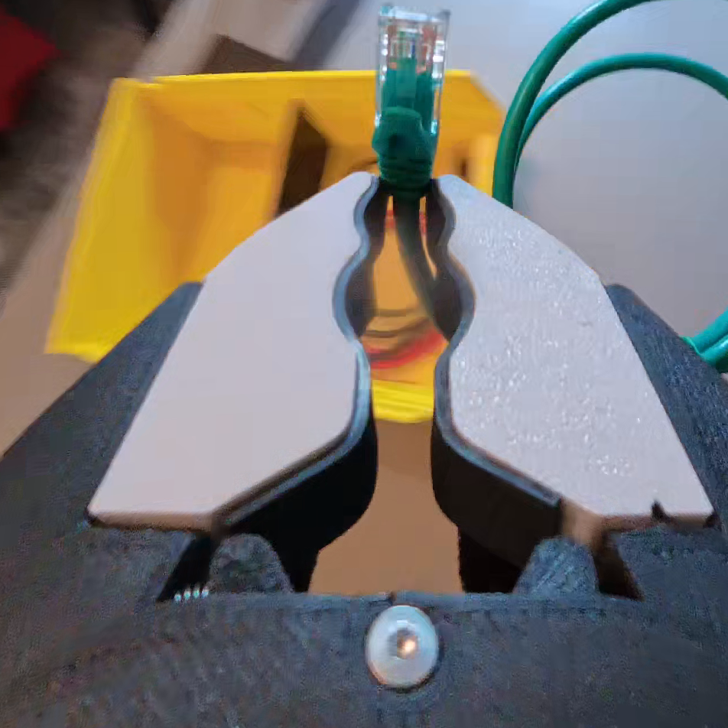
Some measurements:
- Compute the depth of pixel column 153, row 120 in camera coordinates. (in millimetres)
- 484 mm.
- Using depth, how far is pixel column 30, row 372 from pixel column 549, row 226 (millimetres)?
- 495 mm.
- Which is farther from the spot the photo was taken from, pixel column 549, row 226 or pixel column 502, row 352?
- Pixel column 549, row 226.
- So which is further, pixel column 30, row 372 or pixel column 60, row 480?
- Pixel column 30, row 372.
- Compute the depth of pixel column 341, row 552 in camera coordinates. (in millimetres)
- 485 mm.
